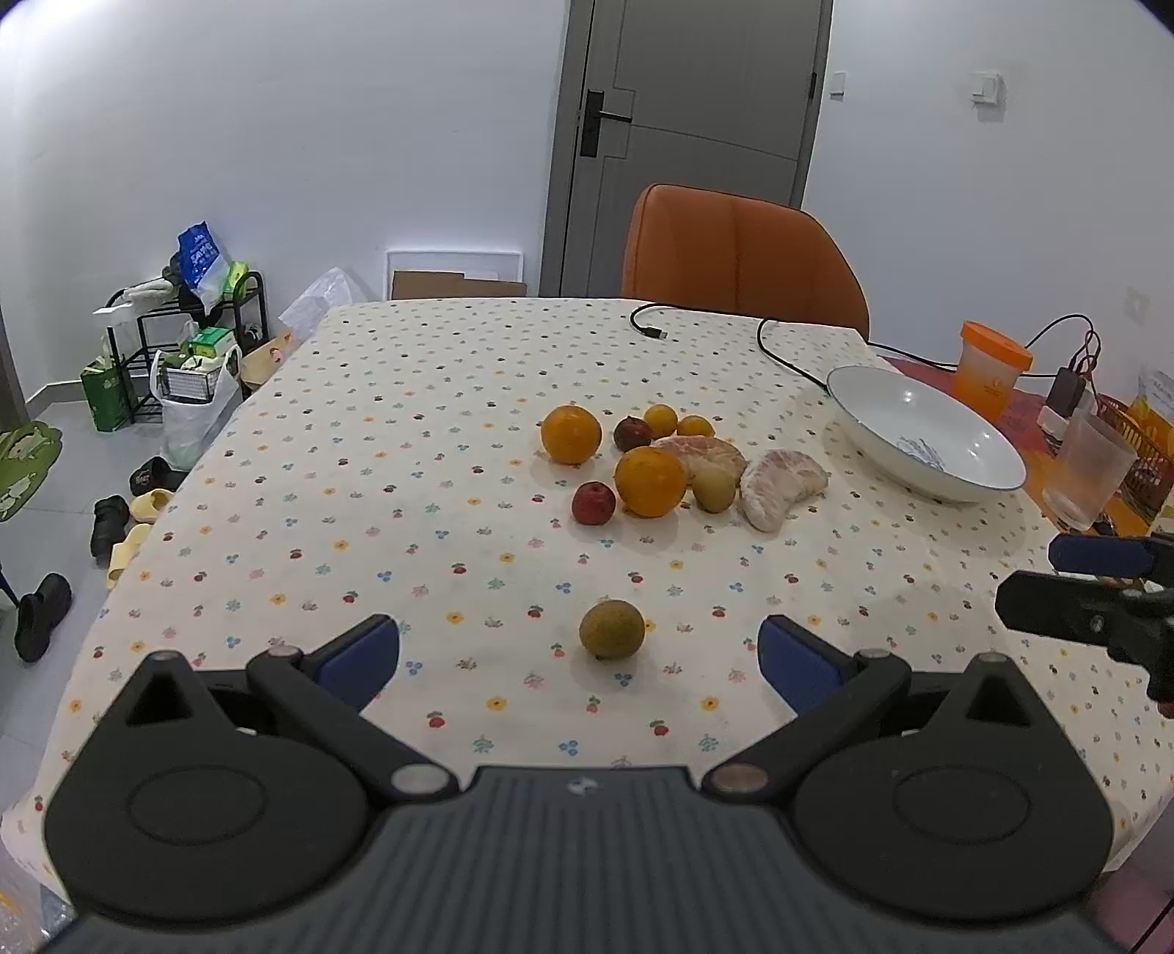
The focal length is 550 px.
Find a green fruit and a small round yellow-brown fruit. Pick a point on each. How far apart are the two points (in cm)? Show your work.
Green fruit: pixel (609, 630), depth ≈ 22.3 cm
Small round yellow-brown fruit: pixel (662, 419), depth ≈ 37.9 cm
Offset in the image plane ≈ 11.7 cm
Depth offset = 37.9 − 22.3 = 15.6 cm
Straight-line distance = √(offset in the image plane² + depth offset²) = √(11.7² + 15.6²) = 19.5 cm
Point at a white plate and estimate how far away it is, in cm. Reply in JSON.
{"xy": [910, 428], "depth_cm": 45.8}
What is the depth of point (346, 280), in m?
1.511
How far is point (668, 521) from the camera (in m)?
0.314
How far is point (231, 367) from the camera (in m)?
1.386
